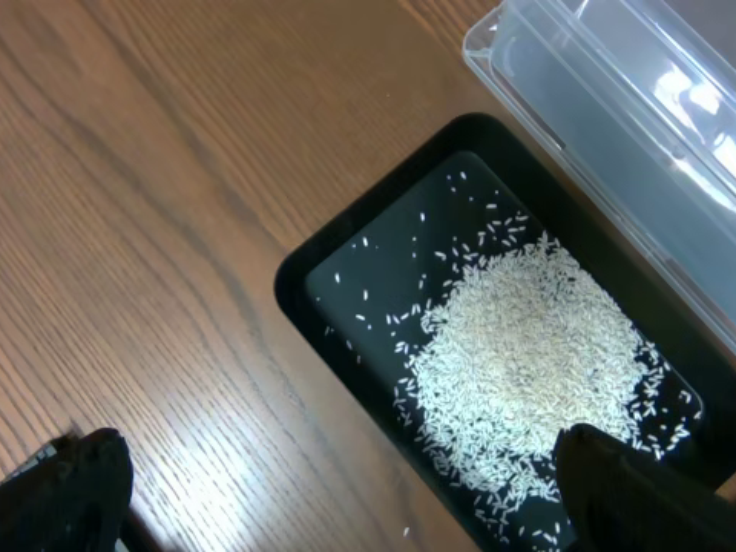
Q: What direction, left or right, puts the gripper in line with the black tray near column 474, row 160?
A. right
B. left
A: A. right
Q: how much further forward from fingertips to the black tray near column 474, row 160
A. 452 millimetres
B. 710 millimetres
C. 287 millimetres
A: C. 287 millimetres
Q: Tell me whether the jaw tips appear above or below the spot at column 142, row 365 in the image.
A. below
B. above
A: A. below
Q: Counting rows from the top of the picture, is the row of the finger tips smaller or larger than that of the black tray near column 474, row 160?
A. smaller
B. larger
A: B. larger
